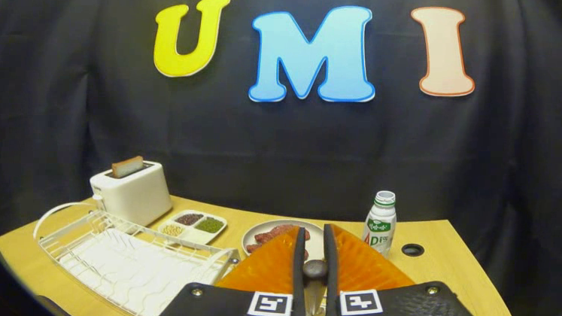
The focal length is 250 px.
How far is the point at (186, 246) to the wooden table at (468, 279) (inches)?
23.1 inches
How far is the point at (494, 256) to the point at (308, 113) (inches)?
32.5 inches
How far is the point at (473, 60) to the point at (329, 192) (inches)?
23.2 inches
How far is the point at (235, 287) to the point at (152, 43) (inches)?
36.6 inches
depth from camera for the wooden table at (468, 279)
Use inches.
12.4 inches
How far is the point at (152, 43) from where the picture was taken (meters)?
0.710 meters
